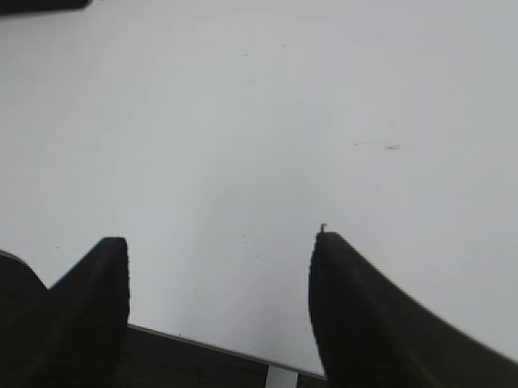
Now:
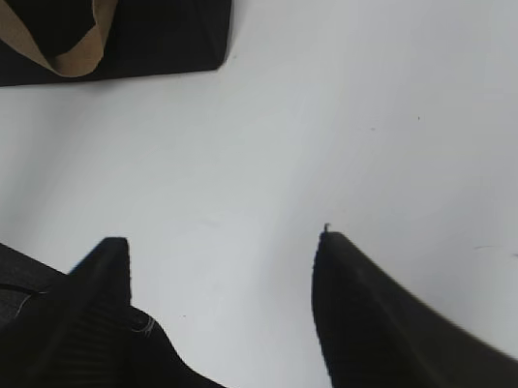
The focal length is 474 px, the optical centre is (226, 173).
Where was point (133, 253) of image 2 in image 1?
out of view
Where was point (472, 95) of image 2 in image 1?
[325, 27]
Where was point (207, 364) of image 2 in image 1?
hidden
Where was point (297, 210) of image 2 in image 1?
[180, 127]
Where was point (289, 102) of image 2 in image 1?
[162, 35]
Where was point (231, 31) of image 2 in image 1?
out of view
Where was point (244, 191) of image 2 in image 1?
[120, 114]
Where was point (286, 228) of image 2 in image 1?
[170, 145]
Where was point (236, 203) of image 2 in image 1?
[112, 126]
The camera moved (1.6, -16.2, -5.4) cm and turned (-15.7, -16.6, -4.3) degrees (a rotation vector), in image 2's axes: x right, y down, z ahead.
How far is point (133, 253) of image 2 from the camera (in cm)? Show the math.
Same point in image 1: out of view, so can't triangulate
Depth ≈ 40.7 cm
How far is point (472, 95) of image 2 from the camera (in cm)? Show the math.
Same point in image 1: (325, 27)
Lens distortion: small
With the camera's turn undone = (325, 27) rotated by (15.7, 16.6, 4.3) degrees = (531, -148)
Disparity in y = -148 - 95 = -243 px
Pixels from centre = -148 - 173 = -321 px
Depth = (focal length * move down - pixels from centre * move ahead) / disparity = (474 * (-16.2) - (-321) * (-5.4)) / (-243) = (-7678.8 - 1733.4) / (-243) = -9412.2 / (-243) = 38.7 cm
